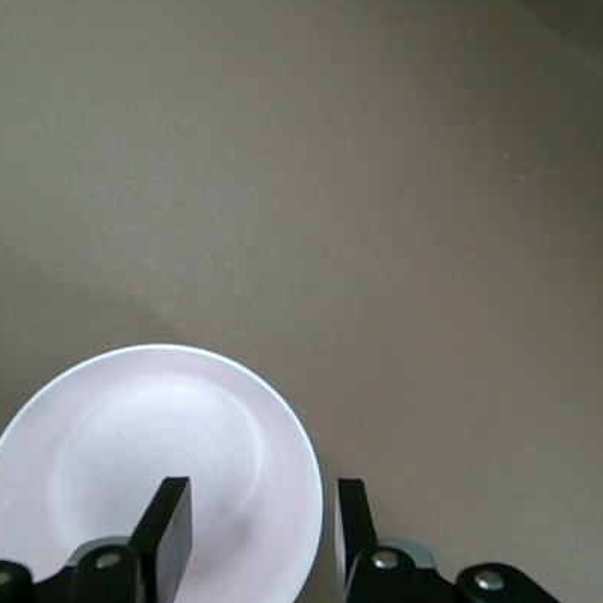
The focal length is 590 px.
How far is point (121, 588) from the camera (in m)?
0.106
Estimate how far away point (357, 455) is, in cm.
27.0
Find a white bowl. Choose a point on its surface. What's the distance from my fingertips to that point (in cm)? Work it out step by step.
Where the fingertips would meet: pixel (262, 510), depth: about 16.4 cm
White bowl: pixel (141, 414), depth: about 24.3 cm
Forward = object depth - fingertip depth = 24.3 - 16.4 = 7.9 cm
Right of the fingertips: about -5.5 cm
Down from the fingertips: about -1.0 cm
Straight-line distance = sqrt(forward^2 + right^2 + down^2) = sqrt(7.9^2 + (-5.5)^2 + (-1.0)^2) = 9.7 cm
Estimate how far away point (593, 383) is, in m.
0.294
